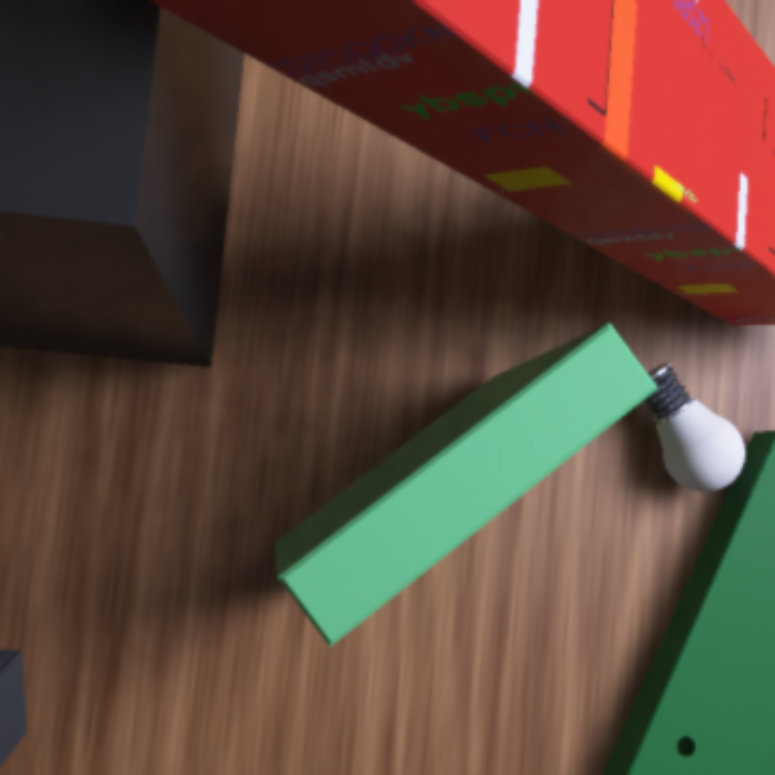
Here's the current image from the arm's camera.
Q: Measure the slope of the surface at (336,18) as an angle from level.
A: 90°
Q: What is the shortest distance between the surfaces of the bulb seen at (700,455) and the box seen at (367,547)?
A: 0.028 meters
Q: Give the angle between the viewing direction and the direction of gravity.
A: 8°
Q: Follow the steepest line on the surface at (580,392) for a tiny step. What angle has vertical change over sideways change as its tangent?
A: 0°
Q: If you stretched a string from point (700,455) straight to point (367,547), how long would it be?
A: 0.121 meters
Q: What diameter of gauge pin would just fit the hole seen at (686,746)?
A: 0.005 meters
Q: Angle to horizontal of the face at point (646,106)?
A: 46°
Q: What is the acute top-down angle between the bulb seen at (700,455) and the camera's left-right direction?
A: 56°
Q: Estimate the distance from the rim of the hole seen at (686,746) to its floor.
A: 0.004 meters
